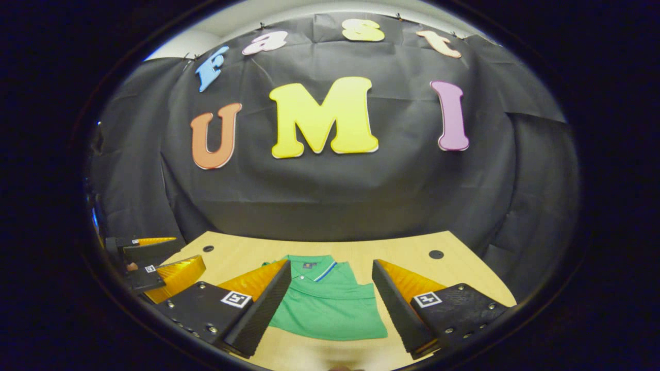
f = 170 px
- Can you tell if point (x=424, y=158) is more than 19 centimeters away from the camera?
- Yes
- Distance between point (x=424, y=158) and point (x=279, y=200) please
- 51.3 centimeters
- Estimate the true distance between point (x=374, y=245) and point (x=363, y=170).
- 28.1 centimeters
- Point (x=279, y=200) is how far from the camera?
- 55.7 centimeters
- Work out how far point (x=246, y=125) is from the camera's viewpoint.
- 50.8 centimeters
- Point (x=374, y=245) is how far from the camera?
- 51.6 centimeters
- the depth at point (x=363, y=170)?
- 50.7 centimeters
